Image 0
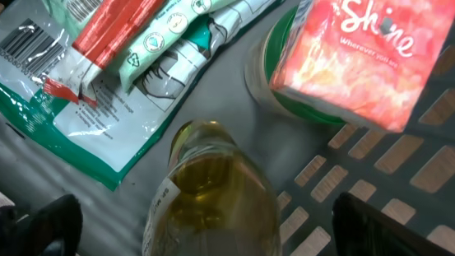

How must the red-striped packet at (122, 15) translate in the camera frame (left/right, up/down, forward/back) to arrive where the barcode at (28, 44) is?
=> Left by 6.9 cm / down by 1.2 cm / forward by 1.9 cm
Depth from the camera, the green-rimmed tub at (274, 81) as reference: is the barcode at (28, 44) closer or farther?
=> Farther
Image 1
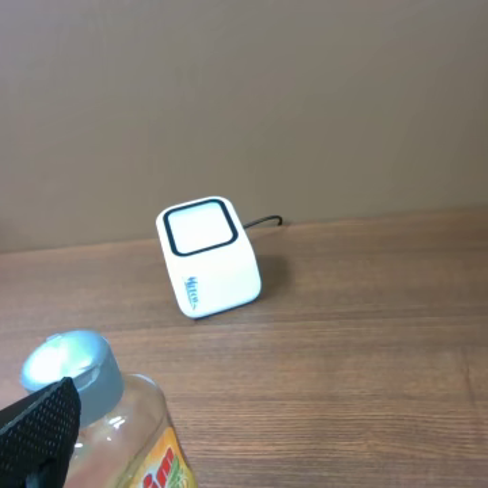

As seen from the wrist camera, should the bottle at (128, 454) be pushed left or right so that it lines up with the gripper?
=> Right
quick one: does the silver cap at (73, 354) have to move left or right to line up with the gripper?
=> Right
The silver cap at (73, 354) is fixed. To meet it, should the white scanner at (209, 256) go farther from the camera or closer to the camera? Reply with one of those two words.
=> Closer
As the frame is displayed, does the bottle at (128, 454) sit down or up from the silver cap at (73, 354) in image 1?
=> Down
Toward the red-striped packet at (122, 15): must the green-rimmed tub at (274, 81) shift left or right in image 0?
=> Left
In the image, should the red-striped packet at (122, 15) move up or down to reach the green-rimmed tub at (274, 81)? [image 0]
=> Down
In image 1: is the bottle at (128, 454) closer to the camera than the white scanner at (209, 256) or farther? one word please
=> Closer
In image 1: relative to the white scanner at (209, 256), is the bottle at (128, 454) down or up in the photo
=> Down
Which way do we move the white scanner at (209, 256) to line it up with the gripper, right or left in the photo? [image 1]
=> Right
